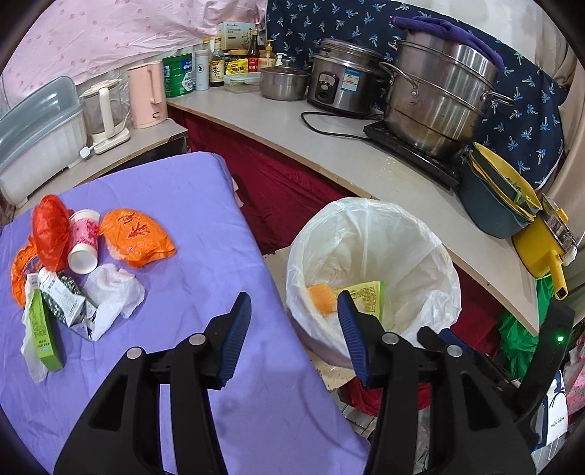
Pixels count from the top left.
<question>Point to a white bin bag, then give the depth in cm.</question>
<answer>[410, 234], 34.9 cm</answer>
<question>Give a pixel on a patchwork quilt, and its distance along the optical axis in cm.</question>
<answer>Patchwork quilt not found.</answer>
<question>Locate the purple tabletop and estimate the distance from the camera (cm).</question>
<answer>[189, 204], 35.0 cm</answer>
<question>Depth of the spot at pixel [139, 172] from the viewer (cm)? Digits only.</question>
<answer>39.1</answer>
